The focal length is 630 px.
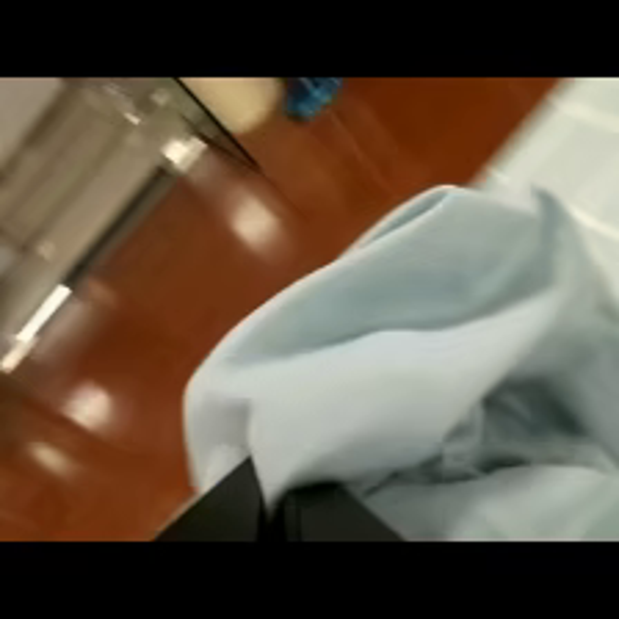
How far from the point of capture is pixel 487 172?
372 millimetres

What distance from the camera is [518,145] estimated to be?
0.371 meters

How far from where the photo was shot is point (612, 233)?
297mm

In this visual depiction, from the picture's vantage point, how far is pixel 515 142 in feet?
1.228
